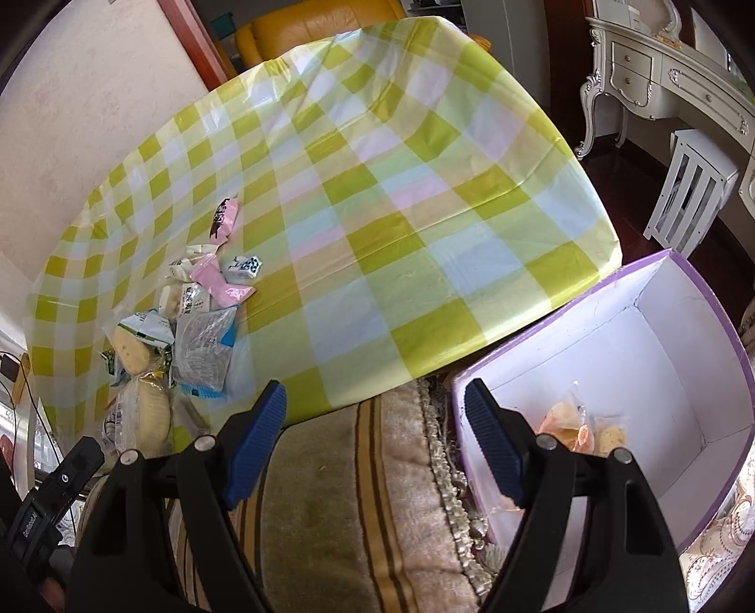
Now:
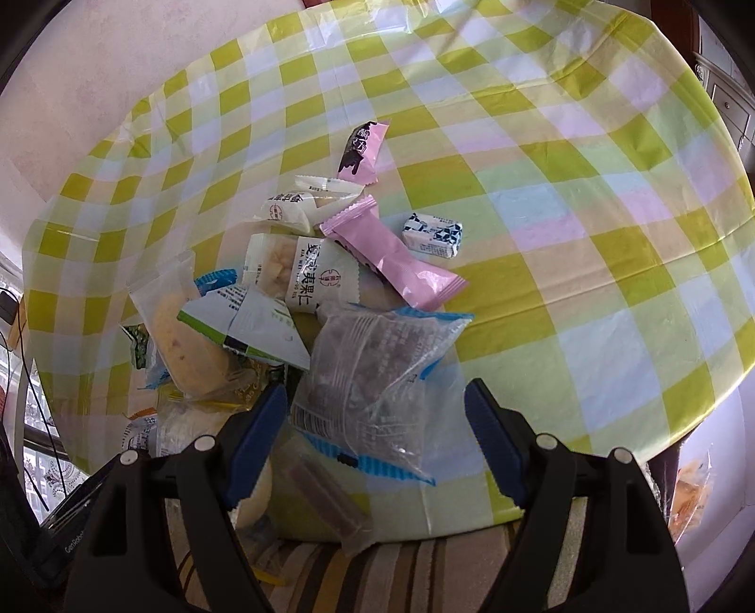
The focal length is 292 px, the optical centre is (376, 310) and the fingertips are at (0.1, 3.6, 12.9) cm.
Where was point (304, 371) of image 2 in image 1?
[171, 346]
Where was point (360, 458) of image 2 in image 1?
[198, 388]
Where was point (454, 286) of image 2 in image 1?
[249, 293]
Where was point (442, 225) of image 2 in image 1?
[245, 260]
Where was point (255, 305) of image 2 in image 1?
[151, 318]
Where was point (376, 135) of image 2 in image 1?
[232, 206]
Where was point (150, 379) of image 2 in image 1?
[116, 379]
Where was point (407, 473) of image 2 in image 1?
[213, 390]
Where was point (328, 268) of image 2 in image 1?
[198, 298]
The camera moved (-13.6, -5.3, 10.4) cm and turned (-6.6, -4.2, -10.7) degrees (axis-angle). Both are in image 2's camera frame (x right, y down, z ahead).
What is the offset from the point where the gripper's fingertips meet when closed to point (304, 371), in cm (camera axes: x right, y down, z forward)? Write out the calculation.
Same point in image 1: (171, 346)
Lens distortion: too large to triangulate
Estimated depth ≈ 13.0 cm
Right of the camera = (x - centre x) * depth / focal length = (304 - 376) * 13.0 / 292 = -3.2 cm
Down from the camera = (y - centre y) * depth / focal length = (371 - 310) * 13.0 / 292 = 2.7 cm
From the fingertips = (right, down, depth) - fingertips = (-3.2, 2.7, 13.0) - (0.1, 3.6, 12.9) = (-3.3, -0.9, 0.1) cm
Between the fingers? maybe
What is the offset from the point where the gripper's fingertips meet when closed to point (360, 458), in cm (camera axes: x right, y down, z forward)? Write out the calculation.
Same point in image 1: (198, 388)
Lens distortion: too large to triangulate
Estimated depth ≈ 11.8 cm
Right of the camera ≈ -0.7 cm
Down from the camera ≈ 6.6 cm
From the fingertips = (right, down, depth) - fingertips = (-0.7, 6.6, 11.8) - (0.1, 3.6, 12.9) = (-0.8, 3.0, -1.1) cm
Between the fingers? no
